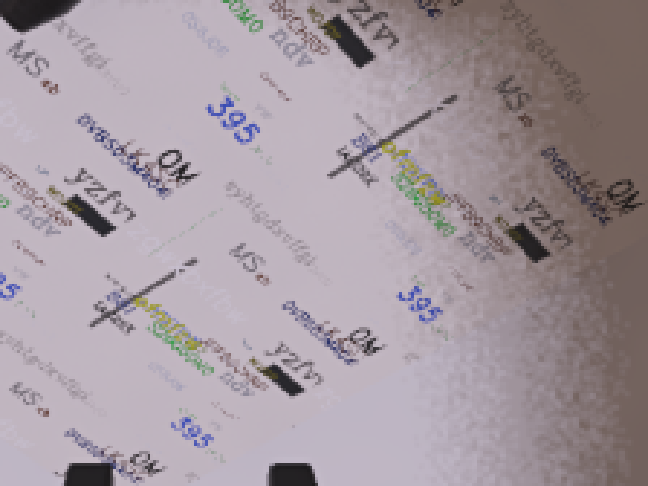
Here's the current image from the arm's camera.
The point at <582, 478> is how far from the camera? (Unit: millimeters)
Answer:
321mm
So is the point at <510, 59> further from the camera than 430mm, would you say?
Answer:
nope
distance camera the point at <39, 157>
(Unit: millimeters)
Answer:
233mm
How far is the point at <177, 397> away from the point at <582, 478>? (Unit: millimeters)
Answer:
102mm
How far is the point at <177, 397> from where the picture was taken? (Unit: millimeters)
Answer:
276mm
